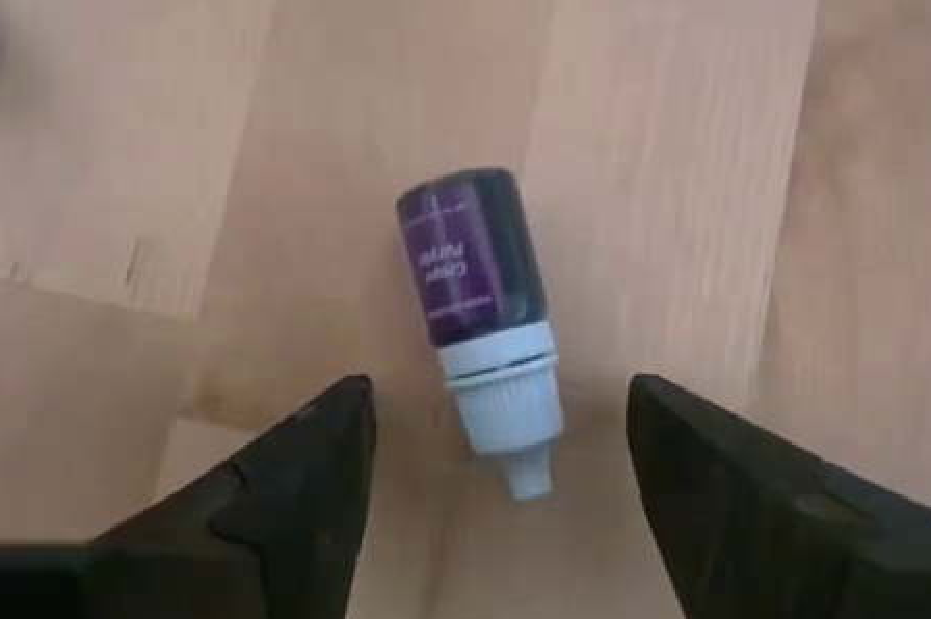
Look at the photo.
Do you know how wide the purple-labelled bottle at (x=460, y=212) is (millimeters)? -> Around 16mm across.
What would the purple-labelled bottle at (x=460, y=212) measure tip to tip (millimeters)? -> I make the purple-labelled bottle at (x=460, y=212) about 50mm.
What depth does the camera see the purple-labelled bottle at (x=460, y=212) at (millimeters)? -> Roughly 94mm.
